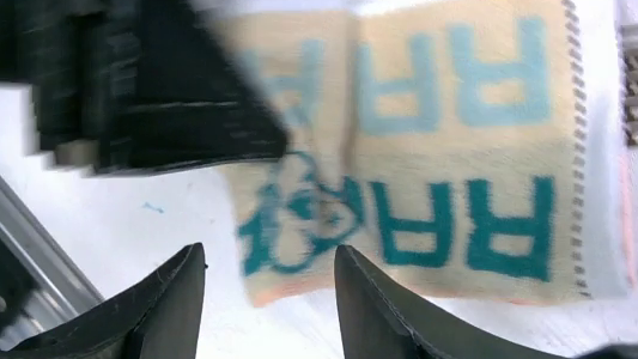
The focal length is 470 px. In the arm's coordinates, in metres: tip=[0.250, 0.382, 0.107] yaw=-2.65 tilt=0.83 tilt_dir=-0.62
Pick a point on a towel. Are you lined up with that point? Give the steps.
Towel: at (456, 151)
Spot straight below the gripper: (341, 217)
Gap right in the picture ≈ 0.047 m
Gap up in the picture ≈ 0.031 m
Picture right, in the arm's axes = (cos(yaw), sin(yaw)) = (cos(-2.65), sin(-2.65)) = (-0.882, -0.472)
Picture up, in the arm's axes = (-sin(yaw), cos(yaw)) = (0.472, -0.882)
Move = gap right * picture right + gap up * picture up = 0.047 * (-0.882, -0.472) + 0.031 * (0.472, -0.882) = (-0.027, -0.050) m
Target = tip + move = (0.250, 0.382) + (-0.027, -0.050) = (0.223, 0.332) m
Length of the move = sqrt((-0.027)^2 + (-0.050)^2) = 0.057 m
Lined up (within 0.02 m)? 0.057 >= 0.02, so no
